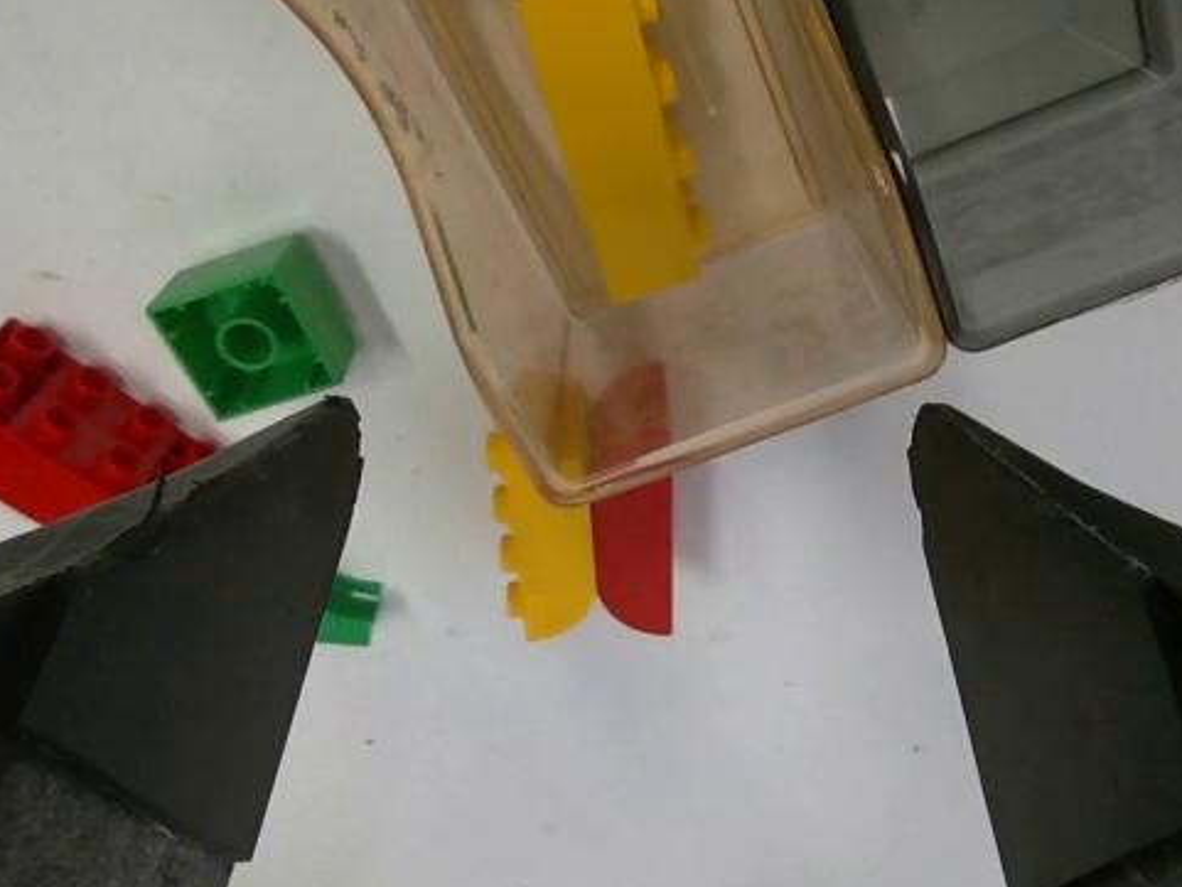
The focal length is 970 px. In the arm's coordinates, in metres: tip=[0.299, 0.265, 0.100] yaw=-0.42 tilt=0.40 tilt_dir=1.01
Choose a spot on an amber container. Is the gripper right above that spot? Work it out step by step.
Amber container: at (745, 418)
Spot straight below the gripper: (627, 273)
Gap right in the image ≈ 0.021 m
Gap up in the image ≈ -0.018 m
Image right, in the arm's axes = (cos(yaw), sin(yaw)) = (cos(-0.42), sin(-0.42)) = (0.913, -0.408)
Image up, in the arm's axes = (-sin(yaw), cos(yaw)) = (0.408, 0.913)
Move = gap right × image right + gap up × image up = 0.021 × (0.913, -0.408) + (-0.018) × (0.408, 0.913) = (0.012, -0.025) m
Target = tip + move = (0.299, 0.265) + (0.012, -0.025) = (0.311, 0.240) m
Length of the move = √(0.012² + (-0.025)²) = 0.028 m
Lined up (within 0.02 m)? 0.028 ≥ 0.02, so no
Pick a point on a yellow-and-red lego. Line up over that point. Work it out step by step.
Yellow-and-red lego: at (586, 566)
Spot straight below the gripper: (627, 273)
Gap right in the image ≈ -0.012 m
Gap up in the image ≈ -0.083 m
Image right, in the arm's axes = (cos(yaw), sin(yaw)) = (cos(-0.42), sin(-0.42)) = (0.913, -0.408)
Image up, in the arm's axes = (-sin(yaw), cos(yaw)) = (0.408, 0.913)
Move = gap right × image right + gap up × image up = -0.012 × (0.913, -0.408) + (-0.083) × (0.408, 0.913) = (-0.045, -0.071) m
Target = tip + move = (0.299, 0.265) + (-0.045, -0.071) = (0.254, 0.194) m
Length of the move = √((-0.045)² + (-0.071)²) = 0.084 m
Lined up already (within 0.02 m)? 0.084 ≥ 0.02, so no
